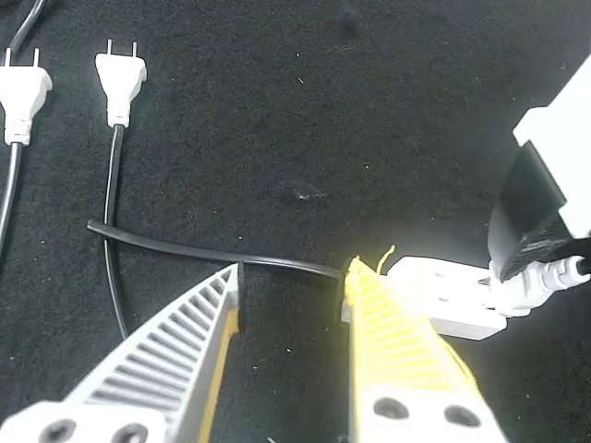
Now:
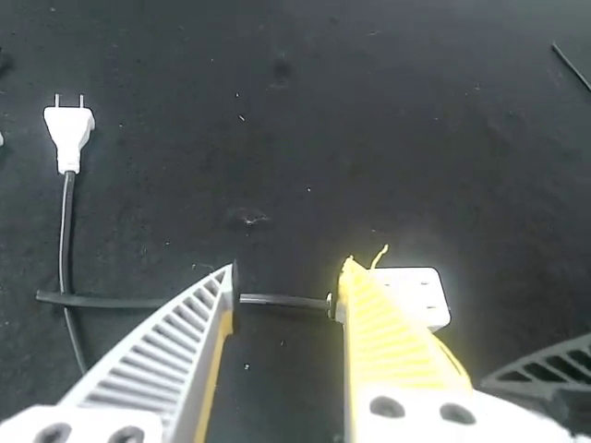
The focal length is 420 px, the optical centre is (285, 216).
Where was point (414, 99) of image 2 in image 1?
[491, 74]
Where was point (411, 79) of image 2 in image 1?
[490, 51]
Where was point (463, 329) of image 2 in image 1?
[522, 337]
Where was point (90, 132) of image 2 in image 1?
[141, 83]
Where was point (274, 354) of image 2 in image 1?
[318, 342]
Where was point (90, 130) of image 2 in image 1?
[142, 81]
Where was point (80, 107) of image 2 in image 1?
[133, 56]
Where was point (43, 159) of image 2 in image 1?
[93, 108]
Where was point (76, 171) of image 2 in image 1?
[125, 125]
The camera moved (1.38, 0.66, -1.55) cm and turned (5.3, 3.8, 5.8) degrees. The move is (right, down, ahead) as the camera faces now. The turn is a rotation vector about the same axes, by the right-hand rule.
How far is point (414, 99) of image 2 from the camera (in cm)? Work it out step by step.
In image 1: (491, 74)
Lens distortion: small
With the camera's turn undone = (491, 74) rotated by (-5.3, -3.8, -5.8) degrees = (440, 102)
Disparity in x = 440 - 414 = 26 px
Pixels from centre = 440 - 285 = 155 px
Depth = (focal length * move right - pixels from centre * move ahead) / disparity = (420 * 1.38 - 155 * (-1.55)) / 26 = (579.6 - (-240.25)) / 26 = 819.85 / 26 = 31.5 cm
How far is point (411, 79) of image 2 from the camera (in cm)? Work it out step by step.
In image 1: (490, 51)
Lens distortion: small
With the camera's turn undone = (490, 51) rotated by (-5.3, -3.8, -5.8) degrees = (436, 81)
Disparity in x = 436 - 411 = 25 px
Pixels from centre = 436 - 285 = 151 px
Depth = (focal length * move right - pixels from centre * move ahead) / disparity = (420 * 1.38 - 151 * (-1.55)) / 25 = (579.6 - (-234.05)) / 25 = 813.65 / 25 = 32.5 cm
